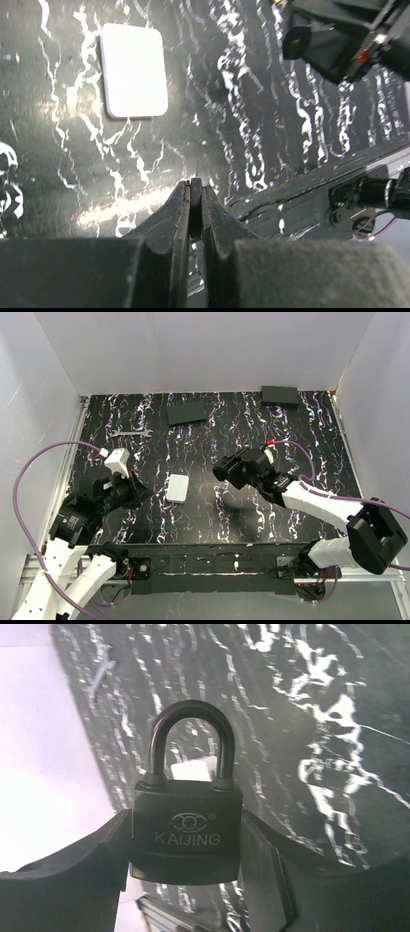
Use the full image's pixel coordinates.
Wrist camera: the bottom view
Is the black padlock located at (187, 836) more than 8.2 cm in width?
No
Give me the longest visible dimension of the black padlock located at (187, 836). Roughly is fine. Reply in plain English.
It measures roughly 9 cm.
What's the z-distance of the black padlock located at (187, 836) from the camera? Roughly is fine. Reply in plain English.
Estimated at 13 cm.
